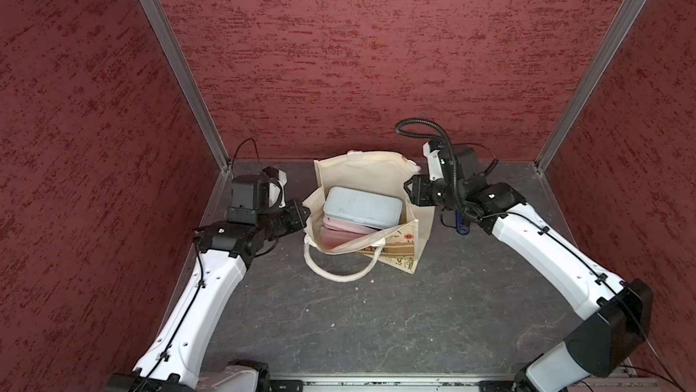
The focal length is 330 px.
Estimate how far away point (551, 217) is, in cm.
109.1
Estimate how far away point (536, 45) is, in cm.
92.4
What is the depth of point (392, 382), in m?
0.79
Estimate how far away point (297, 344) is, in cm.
83.1
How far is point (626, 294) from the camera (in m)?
0.46
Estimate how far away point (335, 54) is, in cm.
93.8
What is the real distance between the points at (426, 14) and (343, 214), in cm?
55.8
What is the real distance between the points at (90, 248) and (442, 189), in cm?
72.0
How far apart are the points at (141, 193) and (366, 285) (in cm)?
61.7
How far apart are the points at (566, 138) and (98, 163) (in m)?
1.31
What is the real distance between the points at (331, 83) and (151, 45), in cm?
47.6
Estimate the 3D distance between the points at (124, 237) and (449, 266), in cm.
83.1
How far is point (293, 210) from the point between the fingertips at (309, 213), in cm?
10.7
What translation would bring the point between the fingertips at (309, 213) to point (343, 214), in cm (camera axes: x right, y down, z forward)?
7.3, 0.8, 9.8
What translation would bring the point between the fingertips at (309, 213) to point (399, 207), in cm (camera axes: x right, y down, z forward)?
22.0, -1.0, 9.7
